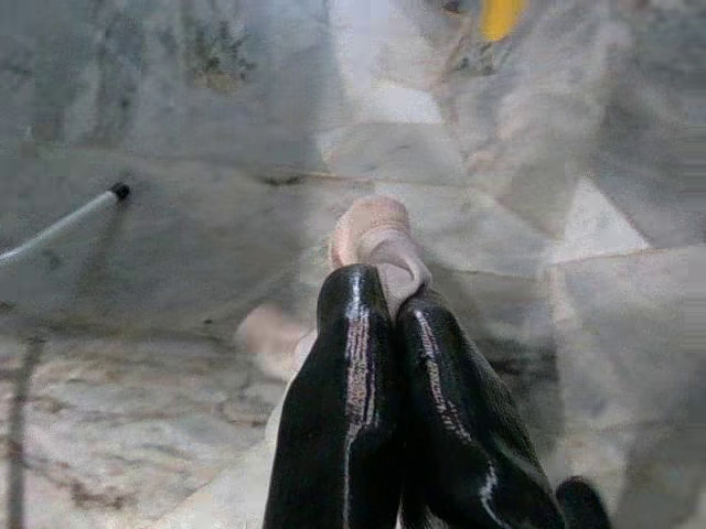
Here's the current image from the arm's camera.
Input: distance from camera to point (x=84, y=438)?
A) 0.69 metres
B) 1.05 metres
C) 1.60 metres
D) 2.45 metres
Output: A
Input: Which is farther away in this picture, point (x=479, y=324) or point (x=281, y=56)?
A) point (x=479, y=324)
B) point (x=281, y=56)
Output: B
Input: what depth is point (x=617, y=400) at
A) 0.67 metres
B) 0.46 metres
C) 0.31 metres
D) 0.21 metres
Output: A
Input: What's the camera depth reading for point (x=313, y=261)?
A) 0.78 metres
B) 0.51 metres
Output: A
Input: What's the range from the camera to point (x=10, y=212)?
A) 0.84 metres
B) 2.32 metres
C) 1.40 metres
D) 3.86 metres
Output: A
Input: Is point (x=562, y=282) less than 0.6 metres from the camera?
A) No
B) Yes
Output: A
Input: Length of the straight line joining point (x=617, y=400) and point (x=84, y=438)?
A) 0.82 metres
B) 1.23 metres
Output: A
